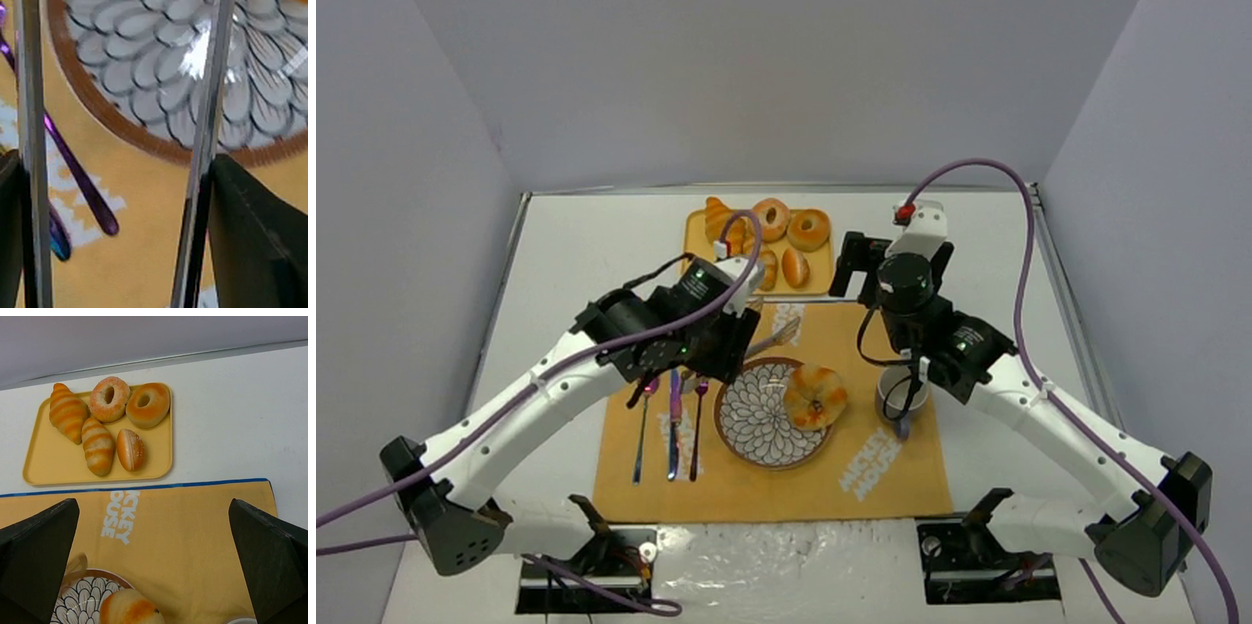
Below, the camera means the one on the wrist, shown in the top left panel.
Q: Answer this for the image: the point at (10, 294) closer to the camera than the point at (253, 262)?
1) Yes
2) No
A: 2
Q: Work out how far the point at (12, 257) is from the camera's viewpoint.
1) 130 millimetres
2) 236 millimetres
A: 1
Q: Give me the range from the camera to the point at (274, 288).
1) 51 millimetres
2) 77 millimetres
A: 2
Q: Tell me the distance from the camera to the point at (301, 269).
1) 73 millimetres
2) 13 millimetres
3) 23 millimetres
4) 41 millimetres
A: 1
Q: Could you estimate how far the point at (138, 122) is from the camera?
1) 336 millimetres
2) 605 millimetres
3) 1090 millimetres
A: 1
